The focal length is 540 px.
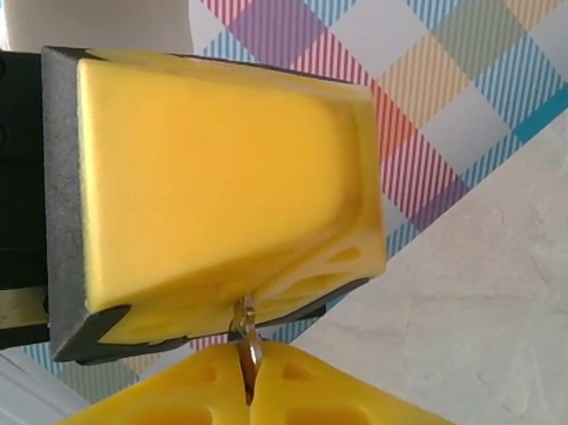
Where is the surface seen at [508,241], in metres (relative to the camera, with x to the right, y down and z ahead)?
(0.222, 0.028, 0.559)

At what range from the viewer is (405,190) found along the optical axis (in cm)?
73.4

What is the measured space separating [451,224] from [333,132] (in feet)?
2.009

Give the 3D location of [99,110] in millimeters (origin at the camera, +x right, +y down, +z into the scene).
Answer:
(-24, -13, 67)

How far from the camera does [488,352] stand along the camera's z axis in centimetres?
47.9

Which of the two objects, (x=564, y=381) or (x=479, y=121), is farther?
(x=479, y=121)

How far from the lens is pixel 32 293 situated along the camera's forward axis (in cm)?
12.0

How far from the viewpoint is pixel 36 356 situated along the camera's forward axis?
71.9cm

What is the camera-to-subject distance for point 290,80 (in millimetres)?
70

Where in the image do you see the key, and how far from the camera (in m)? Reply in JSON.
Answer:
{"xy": [246, 337], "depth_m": 0.090}

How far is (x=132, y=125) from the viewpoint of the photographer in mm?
66

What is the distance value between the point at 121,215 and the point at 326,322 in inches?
25.20

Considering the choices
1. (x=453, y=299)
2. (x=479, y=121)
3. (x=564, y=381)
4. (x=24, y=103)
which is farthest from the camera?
(x=479, y=121)

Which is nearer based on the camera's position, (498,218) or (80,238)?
(80,238)

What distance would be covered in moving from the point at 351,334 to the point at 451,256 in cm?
14.2

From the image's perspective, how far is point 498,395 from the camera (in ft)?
1.456

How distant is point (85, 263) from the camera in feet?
0.225
